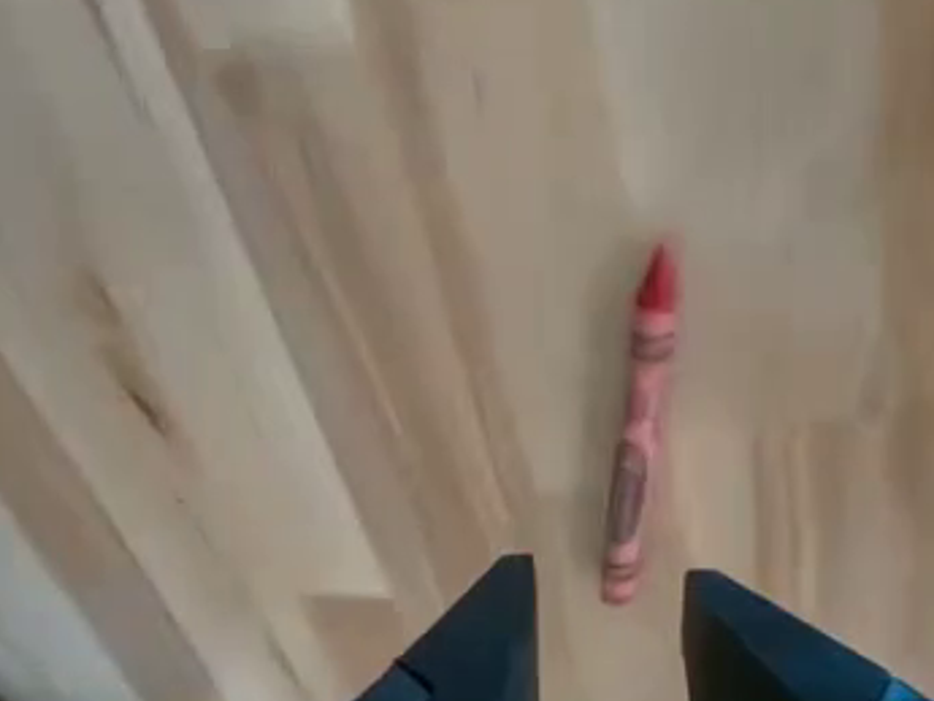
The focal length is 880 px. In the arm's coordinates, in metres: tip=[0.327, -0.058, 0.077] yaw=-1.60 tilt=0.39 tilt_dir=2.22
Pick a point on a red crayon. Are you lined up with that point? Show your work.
Red crayon: at (632, 447)
Spot straight below the gripper: (731, 319)
Error right in the image ≈ -0.018 m
Error up in the image ≈ -0.036 m
Image right, in the arm's axes = (cos(yaw), sin(yaw)) = (cos(-1.60), sin(-1.60)) = (-0.029, -1.000)
Image up, in the arm's axes = (-sin(yaw), cos(yaw)) = (1.000, -0.029)
Move = error right × image right + error up × image up = -0.018 × (-0.029, -1.000) + (-0.036) × (1.000, -0.029) = (-0.035, 0.019) m
Target = tip + move = (0.327, -0.058) + (-0.035, 0.019) = (0.292, -0.039) m
Length of the move = √((-0.035)² + 0.019²) = 0.040 m
Lined up (within 0.02 m)? 0.040 ≥ 0.02, so no
